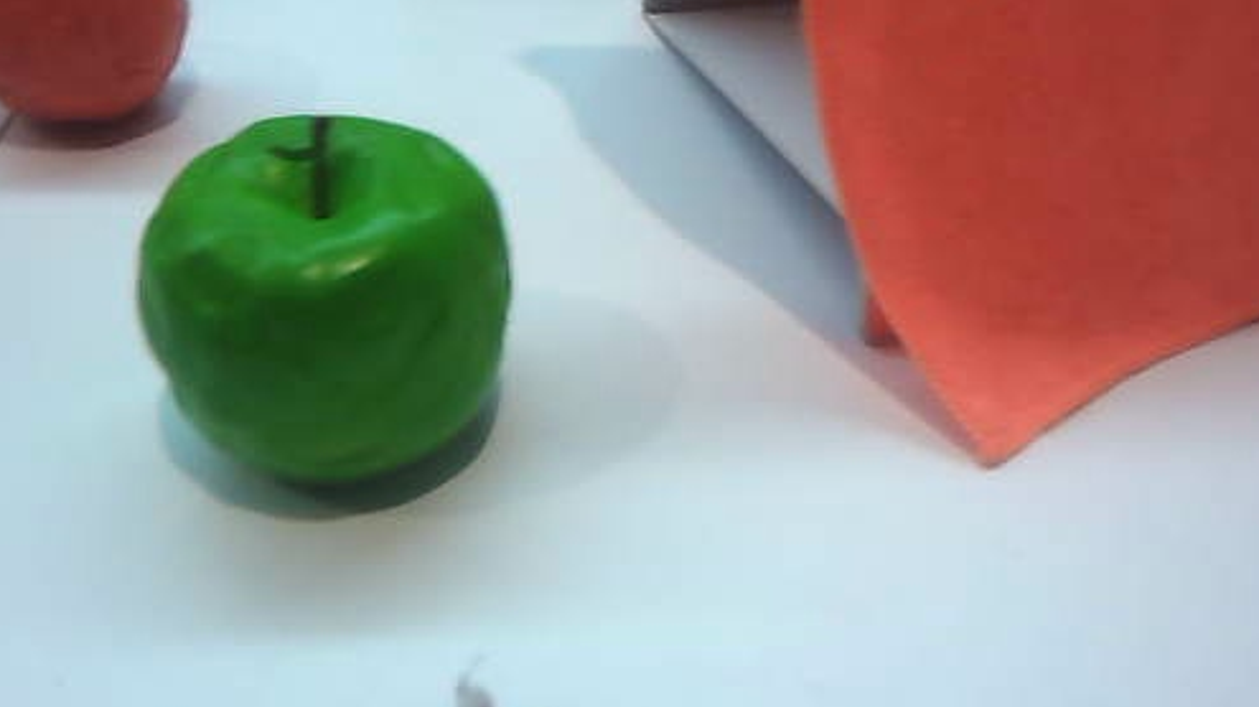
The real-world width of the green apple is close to 76 millimetres.
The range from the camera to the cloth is 289 millimetres.
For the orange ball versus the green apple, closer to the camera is the green apple.
